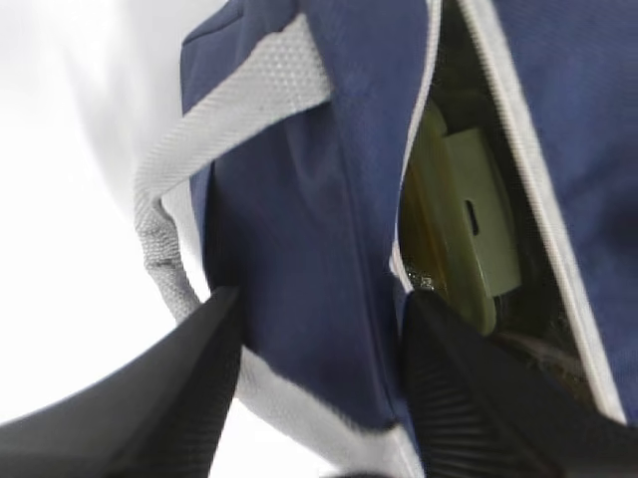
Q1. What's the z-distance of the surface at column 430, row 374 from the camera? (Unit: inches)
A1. 3.8 inches

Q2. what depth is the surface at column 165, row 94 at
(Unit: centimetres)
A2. 30.9 centimetres

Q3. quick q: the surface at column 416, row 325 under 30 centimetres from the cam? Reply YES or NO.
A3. YES

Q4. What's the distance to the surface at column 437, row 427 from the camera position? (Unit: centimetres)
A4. 9.3 centimetres

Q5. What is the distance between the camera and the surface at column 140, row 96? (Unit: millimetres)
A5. 305 millimetres

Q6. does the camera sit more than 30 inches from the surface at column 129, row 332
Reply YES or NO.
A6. NO

